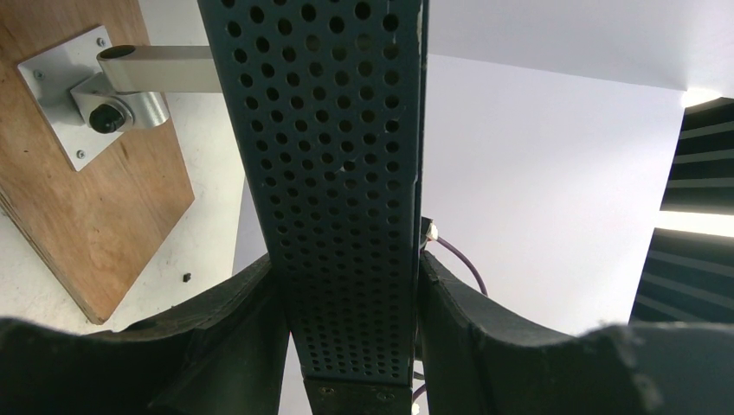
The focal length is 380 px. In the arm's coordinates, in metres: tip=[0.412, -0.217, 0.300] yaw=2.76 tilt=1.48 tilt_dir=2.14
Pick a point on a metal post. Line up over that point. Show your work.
Metal post: at (160, 69)
Where the gripper would land: left of the image
Error right in the image ≈ 0.123 m
Error up in the image ≈ -0.142 m
Image right, in the arm's axes = (cos(yaw), sin(yaw)) = (cos(2.76), sin(2.76)) = (-0.928, 0.372)
Image up, in the arm's axes = (-sin(yaw), cos(yaw)) = (-0.372, -0.928)
Move = error right × image right + error up × image up = 0.123 × (-0.928, 0.372) + (-0.142) × (-0.372, -0.928) = (-0.061, 0.178) m
Target = tip + move = (0.412, -0.217) + (-0.061, 0.178) = (0.351, -0.039) m
Distance to move = √((-0.061)² + 0.178²) = 0.188 m
Lined up before moving (within 0.02 m)? 0.188 ≥ 0.02, so no
